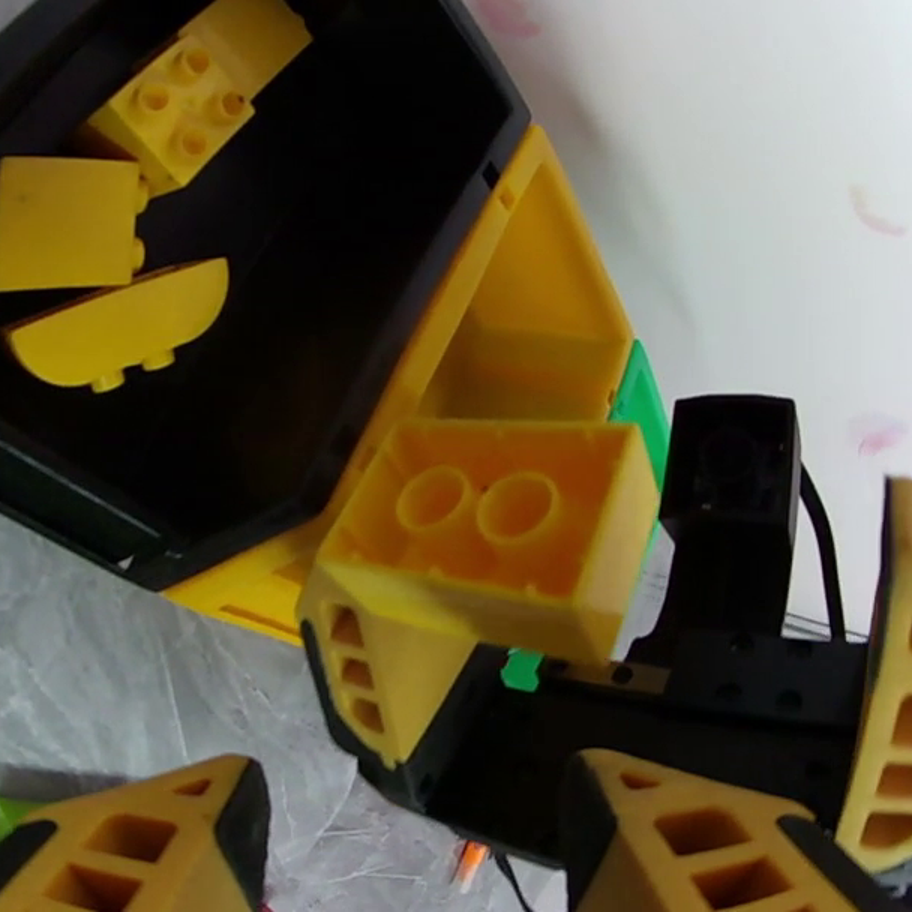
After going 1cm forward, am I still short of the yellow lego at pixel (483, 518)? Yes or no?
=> Yes
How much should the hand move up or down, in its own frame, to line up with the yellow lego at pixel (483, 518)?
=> 3.3cm up
